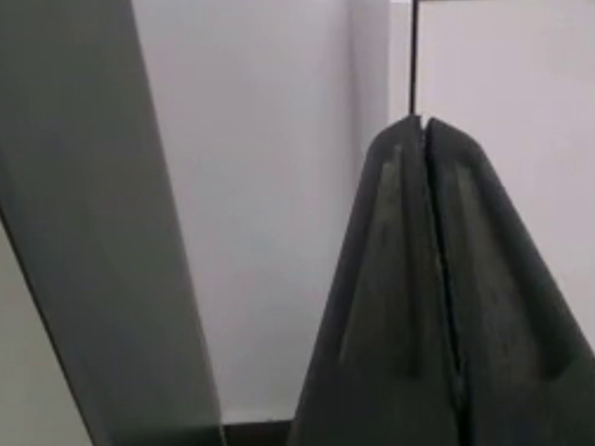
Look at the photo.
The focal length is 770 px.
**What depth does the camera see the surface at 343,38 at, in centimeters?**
It's 64.7 centimeters away.

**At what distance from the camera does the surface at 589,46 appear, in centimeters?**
It's 34.4 centimeters away.

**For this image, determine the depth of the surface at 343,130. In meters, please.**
About 0.723 meters.

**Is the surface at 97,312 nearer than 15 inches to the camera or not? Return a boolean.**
False

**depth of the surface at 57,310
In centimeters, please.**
Roughly 46.5 centimeters from the viewpoint.

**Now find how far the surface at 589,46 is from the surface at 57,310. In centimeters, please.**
Roughly 32.8 centimeters in a straight line.

